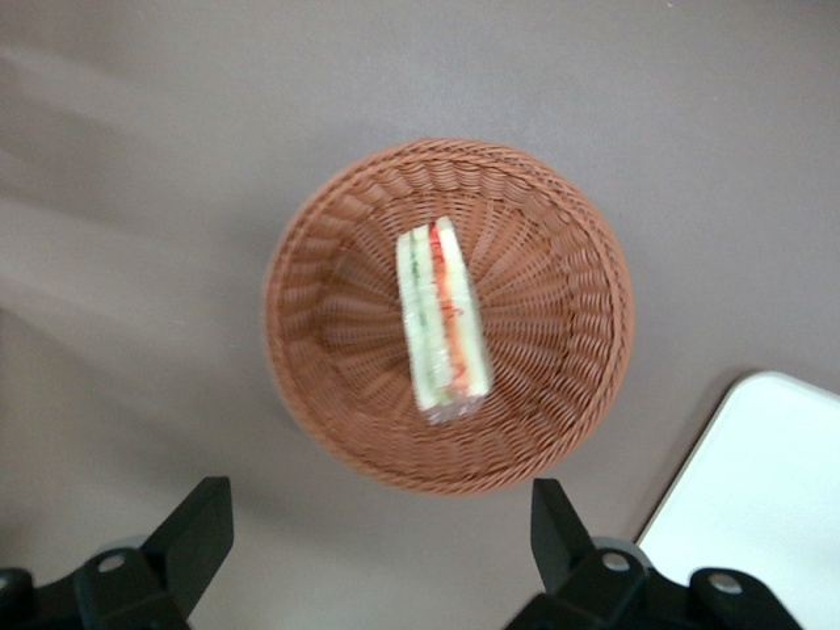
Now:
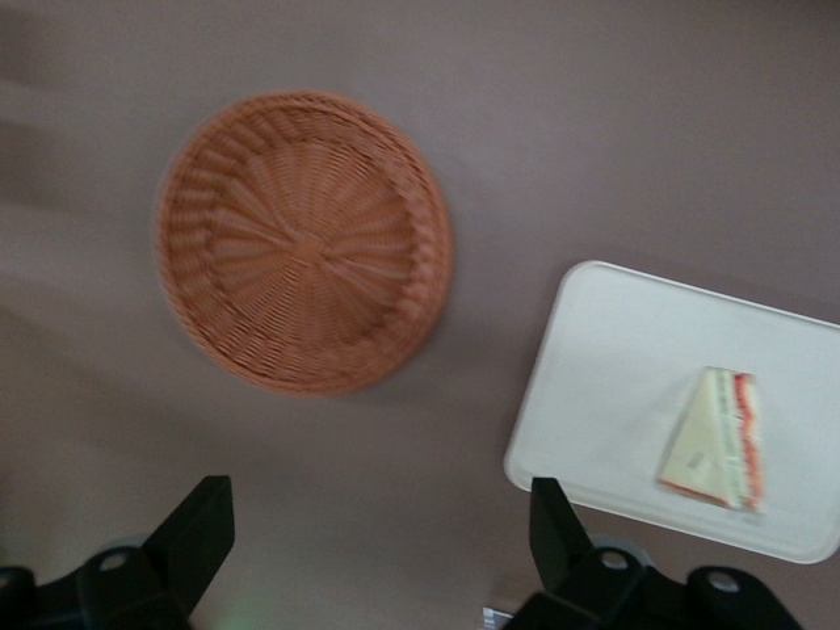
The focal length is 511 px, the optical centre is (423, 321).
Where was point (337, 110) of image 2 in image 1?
[527, 175]
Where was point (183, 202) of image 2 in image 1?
[303, 252]
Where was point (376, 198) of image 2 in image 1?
[534, 273]
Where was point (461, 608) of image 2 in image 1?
out of view
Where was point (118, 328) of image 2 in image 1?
[189, 377]
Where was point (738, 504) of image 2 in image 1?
out of view
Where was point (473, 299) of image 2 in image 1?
[619, 395]
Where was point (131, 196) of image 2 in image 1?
[226, 225]
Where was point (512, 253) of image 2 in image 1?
[675, 351]
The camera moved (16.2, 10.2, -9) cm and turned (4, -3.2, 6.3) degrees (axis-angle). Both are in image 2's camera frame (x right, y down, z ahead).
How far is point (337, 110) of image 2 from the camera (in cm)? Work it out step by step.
In image 1: (527, 175)
Lens distortion: small
With the camera's turn undone = (527, 175) rotated by (-4, 3.2, -6.3) degrees = (540, 199)
Shift in x = 540 − 337 = 203 px
Pixels from centre = 540 − 423 = 117 px
Depth = (focal length × move right − pixels from centre × move ahead) ÷ shift = (511 × 16.2 − 117 × (-9)) ÷ 203 = (8278.2 − (-1053)) ÷ 203 = 9331.2 ÷ 203 = 46.0 cm
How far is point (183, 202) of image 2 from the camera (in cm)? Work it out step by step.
In image 1: (303, 252)
Lens distortion: small
With the camera's turn undone = (303, 252) rotated by (-4, 3.2, -6.3) degrees = (329, 300)
Shift in x = 329 − 183 = 146 px
Pixels from centre = 329 − 423 = -94 px
Depth = (focal length × move right − pixels from centre × move ahead) ÷ shift = (511 × 16.2 − (-94) × (-9)) ÷ 146 = (8278.2 − 846) ÷ 146 = 7432.2 ÷ 146 = 50.9 cm
